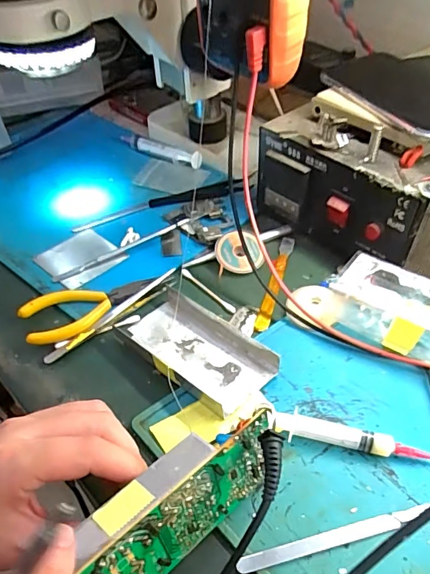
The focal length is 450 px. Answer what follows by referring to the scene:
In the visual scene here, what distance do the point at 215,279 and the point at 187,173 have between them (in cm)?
17.9

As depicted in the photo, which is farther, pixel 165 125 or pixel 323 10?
pixel 165 125

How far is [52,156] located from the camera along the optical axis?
59.6 centimetres

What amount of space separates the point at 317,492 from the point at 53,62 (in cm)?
38.2

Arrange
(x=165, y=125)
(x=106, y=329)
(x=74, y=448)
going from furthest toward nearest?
(x=165, y=125) > (x=106, y=329) > (x=74, y=448)

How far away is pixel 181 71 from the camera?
0.482m

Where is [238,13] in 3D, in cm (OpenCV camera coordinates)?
(1.6, -17.3, 36.1)

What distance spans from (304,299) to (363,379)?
0.083 meters

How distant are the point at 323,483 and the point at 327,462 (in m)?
0.015

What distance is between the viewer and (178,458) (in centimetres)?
22.1

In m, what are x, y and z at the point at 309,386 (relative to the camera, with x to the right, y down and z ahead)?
(0.069, 0.078, 0.319)

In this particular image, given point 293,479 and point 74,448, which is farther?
point 293,479

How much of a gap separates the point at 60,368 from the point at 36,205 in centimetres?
23.2

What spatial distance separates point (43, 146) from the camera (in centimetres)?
61.2

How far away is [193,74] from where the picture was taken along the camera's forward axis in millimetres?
488

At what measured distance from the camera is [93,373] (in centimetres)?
34.1

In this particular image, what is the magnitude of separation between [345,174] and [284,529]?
271 millimetres

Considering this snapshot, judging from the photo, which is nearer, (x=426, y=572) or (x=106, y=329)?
(x=426, y=572)

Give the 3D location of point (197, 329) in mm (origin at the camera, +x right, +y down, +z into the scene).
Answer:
(-14, 42, 367)

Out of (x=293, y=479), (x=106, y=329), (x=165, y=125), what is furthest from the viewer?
(x=165, y=125)

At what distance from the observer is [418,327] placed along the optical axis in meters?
0.310

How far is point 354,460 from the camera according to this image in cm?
27.1

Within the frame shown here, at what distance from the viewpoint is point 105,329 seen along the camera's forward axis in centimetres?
37.2
